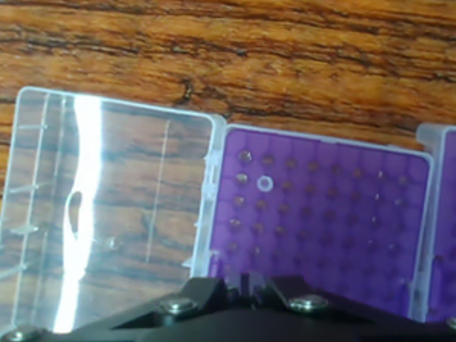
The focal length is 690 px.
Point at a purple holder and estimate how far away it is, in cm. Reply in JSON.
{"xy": [321, 196], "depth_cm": 26.4}
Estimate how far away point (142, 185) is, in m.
0.307
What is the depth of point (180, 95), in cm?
30.8
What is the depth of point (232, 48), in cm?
30.8
